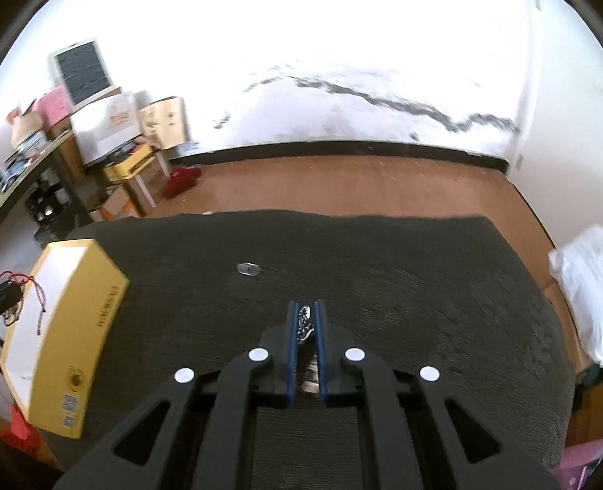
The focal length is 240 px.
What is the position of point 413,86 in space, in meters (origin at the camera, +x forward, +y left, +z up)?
(1.034, -0.630, 0.915)

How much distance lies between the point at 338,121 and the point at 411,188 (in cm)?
59.0

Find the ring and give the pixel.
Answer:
(248,268)

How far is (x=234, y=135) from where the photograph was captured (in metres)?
1.439

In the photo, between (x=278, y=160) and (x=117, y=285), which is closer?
(x=117, y=285)

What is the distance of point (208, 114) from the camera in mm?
1324

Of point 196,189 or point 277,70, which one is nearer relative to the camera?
point 277,70

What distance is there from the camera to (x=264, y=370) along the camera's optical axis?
0.072m

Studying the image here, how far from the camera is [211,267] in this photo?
0.338m

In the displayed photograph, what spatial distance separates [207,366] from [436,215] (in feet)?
3.623

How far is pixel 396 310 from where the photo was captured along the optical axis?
259 millimetres

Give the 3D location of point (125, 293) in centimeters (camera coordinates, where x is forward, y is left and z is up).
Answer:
(32.3, 30.5, -8.1)

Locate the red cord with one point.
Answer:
(19,279)

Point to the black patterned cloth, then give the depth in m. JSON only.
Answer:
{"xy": [403, 299], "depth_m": 0.268}

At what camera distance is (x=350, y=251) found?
0.329 m

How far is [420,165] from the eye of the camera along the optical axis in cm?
129.8

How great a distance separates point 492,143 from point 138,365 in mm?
1941

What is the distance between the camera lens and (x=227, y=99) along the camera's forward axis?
1248 millimetres

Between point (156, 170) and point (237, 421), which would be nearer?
point (237, 421)

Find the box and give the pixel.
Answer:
(68, 318)

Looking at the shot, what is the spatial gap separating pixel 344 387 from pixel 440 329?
0.228 m
